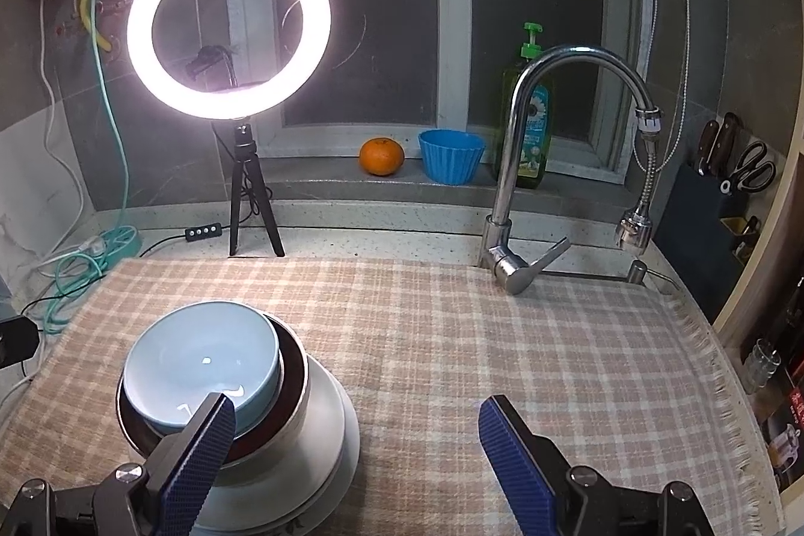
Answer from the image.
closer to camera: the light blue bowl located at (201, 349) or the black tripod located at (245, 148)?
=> The light blue bowl, I think.
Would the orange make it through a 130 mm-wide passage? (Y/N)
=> Y
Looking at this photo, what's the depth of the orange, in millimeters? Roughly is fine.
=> The camera is 566 mm from the orange.
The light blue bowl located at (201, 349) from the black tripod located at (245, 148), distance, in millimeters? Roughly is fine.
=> About 344 mm, straight-line.
